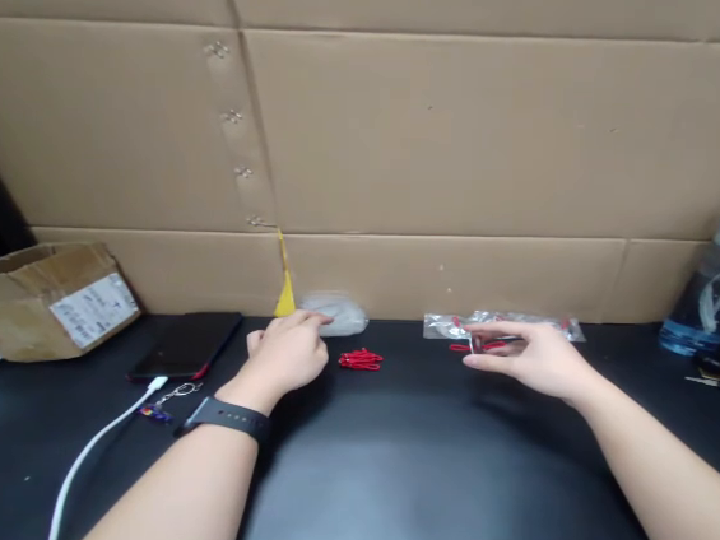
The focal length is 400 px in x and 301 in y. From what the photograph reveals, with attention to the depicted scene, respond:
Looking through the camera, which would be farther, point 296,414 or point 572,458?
point 296,414

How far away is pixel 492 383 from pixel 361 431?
0.168m

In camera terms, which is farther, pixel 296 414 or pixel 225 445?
pixel 296 414

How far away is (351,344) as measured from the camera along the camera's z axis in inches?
21.25

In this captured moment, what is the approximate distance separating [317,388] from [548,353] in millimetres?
259

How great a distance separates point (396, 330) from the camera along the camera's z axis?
57.2 cm

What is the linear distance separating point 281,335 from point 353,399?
121mm

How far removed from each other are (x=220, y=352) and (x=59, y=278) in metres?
0.205

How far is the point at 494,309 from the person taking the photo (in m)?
0.573

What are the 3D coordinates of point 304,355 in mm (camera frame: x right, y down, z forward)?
(-53, 114, 403)

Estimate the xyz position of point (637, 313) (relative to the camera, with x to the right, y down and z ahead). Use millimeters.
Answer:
(421, 87, 543)

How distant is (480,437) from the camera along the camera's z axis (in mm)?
364

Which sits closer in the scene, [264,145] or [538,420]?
[538,420]

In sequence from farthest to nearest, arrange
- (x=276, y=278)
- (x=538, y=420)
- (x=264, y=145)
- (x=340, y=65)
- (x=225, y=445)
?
(x=276, y=278)
(x=264, y=145)
(x=340, y=65)
(x=538, y=420)
(x=225, y=445)

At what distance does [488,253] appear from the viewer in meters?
0.534

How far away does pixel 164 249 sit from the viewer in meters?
0.586

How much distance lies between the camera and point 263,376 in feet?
1.234

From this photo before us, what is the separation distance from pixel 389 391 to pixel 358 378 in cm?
4.5

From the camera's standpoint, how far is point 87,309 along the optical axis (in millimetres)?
551

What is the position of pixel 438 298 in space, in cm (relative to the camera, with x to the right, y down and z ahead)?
(11.7, 5.6, 58.1)

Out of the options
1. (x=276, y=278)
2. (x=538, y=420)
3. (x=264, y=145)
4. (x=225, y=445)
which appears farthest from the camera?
(x=276, y=278)

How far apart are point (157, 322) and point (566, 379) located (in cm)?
60.6

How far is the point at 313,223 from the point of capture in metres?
0.543
